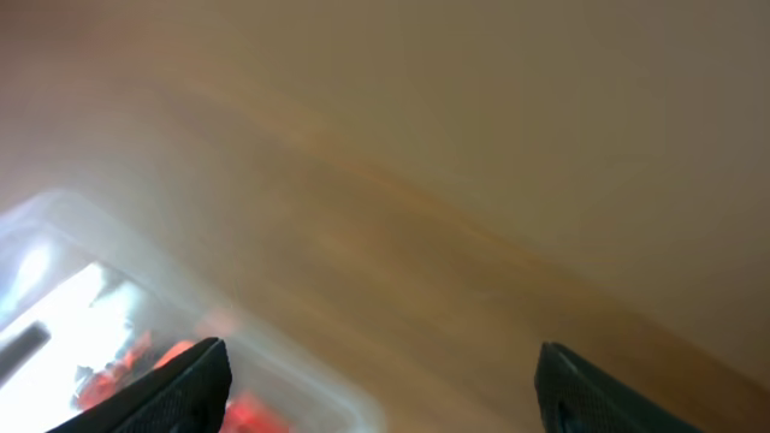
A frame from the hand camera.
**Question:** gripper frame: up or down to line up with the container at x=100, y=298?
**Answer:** down

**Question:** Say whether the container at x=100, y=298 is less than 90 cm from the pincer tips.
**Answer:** yep

